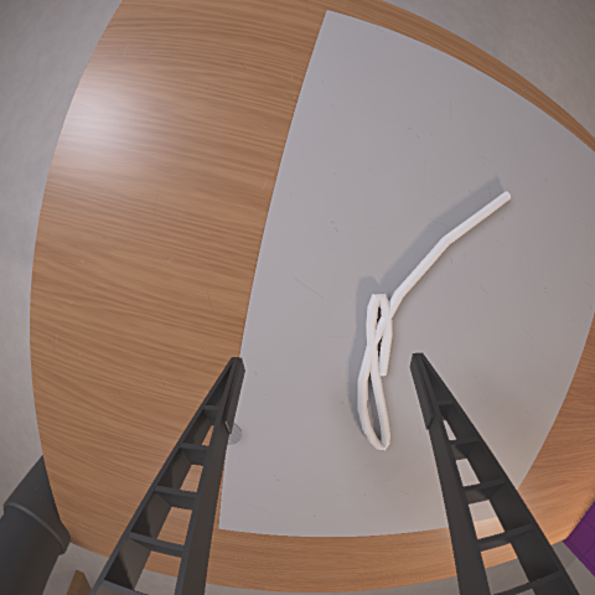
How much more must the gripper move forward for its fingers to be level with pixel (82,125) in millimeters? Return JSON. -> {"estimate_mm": 98}
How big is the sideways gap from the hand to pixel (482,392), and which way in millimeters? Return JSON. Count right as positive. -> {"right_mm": 134}
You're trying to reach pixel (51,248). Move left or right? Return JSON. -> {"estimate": "left"}
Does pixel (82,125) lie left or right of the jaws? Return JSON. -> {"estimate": "left"}
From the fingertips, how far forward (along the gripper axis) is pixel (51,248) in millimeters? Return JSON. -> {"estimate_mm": 63}
